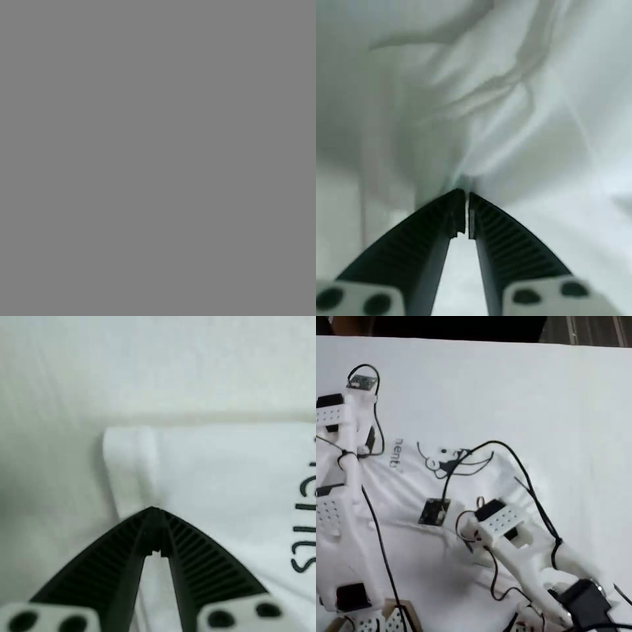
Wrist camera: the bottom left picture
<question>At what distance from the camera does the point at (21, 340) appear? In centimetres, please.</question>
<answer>Roughly 9.2 centimetres.</answer>
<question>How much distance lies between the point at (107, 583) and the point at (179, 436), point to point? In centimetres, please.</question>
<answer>Around 5.5 centimetres.</answer>
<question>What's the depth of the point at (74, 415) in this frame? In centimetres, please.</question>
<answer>Roughly 10.5 centimetres.</answer>
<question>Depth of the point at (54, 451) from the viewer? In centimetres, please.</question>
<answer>It's roughly 11.0 centimetres from the lens.</answer>
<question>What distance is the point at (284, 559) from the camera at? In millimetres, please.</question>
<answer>About 128 millimetres.</answer>
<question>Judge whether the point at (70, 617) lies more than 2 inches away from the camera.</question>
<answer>yep</answer>
